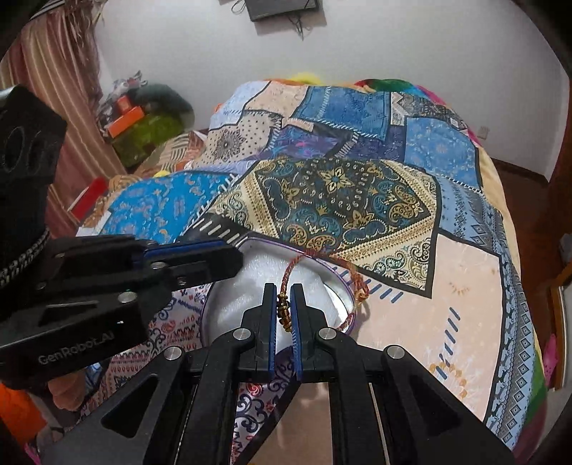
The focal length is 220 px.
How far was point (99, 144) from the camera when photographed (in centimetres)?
120.5

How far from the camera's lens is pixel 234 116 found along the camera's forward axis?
0.535m

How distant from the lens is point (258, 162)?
0.282m

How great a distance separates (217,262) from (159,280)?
0.119 feet

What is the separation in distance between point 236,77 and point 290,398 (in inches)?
62.46

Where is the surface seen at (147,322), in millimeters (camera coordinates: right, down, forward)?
(-46, 30, 63)

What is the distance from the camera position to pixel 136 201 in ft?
1.002

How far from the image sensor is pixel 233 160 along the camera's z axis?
496mm

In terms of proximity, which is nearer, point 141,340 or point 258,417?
point 141,340

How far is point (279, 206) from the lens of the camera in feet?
0.725

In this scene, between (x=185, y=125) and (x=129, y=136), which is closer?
(x=129, y=136)

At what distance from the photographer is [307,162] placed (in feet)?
0.766

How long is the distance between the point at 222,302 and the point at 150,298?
0.081m

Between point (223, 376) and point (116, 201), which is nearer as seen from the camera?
point (223, 376)

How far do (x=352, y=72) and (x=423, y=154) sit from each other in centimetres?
96.6

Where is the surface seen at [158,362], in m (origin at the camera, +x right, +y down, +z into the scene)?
(-0.042, 0.044, 0.059)

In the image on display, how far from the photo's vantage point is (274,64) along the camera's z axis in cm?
104.9

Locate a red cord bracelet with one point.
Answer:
(288, 272)

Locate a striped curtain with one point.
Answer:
[54, 89]
